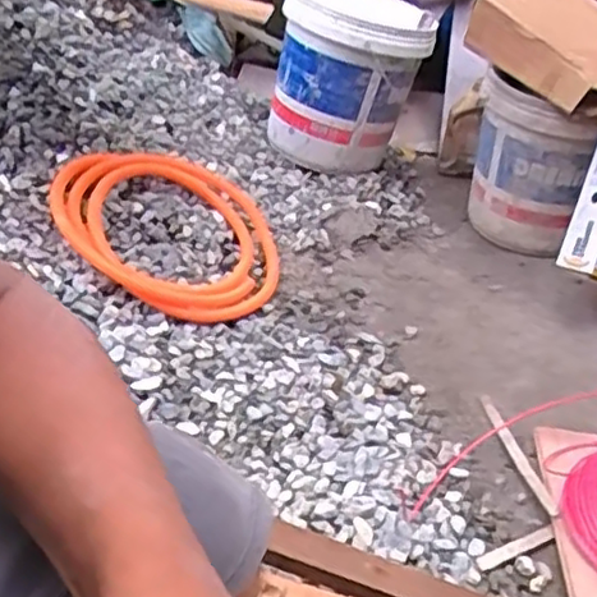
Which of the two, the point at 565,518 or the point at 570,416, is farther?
the point at 570,416

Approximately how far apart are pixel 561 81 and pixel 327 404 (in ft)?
2.135

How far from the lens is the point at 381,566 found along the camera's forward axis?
769 millimetres

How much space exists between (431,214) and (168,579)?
146.4 cm

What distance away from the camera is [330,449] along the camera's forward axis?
106.2 cm

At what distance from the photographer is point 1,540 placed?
330 mm

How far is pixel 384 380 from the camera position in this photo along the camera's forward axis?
122.4 cm

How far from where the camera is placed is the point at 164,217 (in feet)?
4.482

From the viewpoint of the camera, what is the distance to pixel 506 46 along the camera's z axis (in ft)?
4.663

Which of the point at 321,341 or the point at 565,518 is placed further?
the point at 321,341

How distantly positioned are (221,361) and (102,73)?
0.730m

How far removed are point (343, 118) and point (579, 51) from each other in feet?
1.482

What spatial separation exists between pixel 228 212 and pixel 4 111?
1.364 feet

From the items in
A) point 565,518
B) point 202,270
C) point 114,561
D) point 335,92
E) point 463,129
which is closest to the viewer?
point 114,561

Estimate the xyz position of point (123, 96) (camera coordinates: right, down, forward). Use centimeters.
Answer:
(-35.0, -40.3, 158.0)

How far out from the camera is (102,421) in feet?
0.962

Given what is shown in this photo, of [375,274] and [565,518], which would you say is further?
[375,274]

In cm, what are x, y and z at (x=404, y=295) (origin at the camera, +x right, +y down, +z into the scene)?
(18.9, -0.4, 140.8)

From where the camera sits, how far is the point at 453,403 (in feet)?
3.956

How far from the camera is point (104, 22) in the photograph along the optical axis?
5.588 ft

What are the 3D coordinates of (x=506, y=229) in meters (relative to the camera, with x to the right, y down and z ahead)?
(0.408, -0.135, 1.546)

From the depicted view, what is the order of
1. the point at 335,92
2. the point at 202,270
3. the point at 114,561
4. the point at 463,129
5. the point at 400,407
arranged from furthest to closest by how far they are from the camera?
1. the point at 463,129
2. the point at 335,92
3. the point at 202,270
4. the point at 400,407
5. the point at 114,561

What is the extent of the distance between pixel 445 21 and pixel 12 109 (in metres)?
1.057
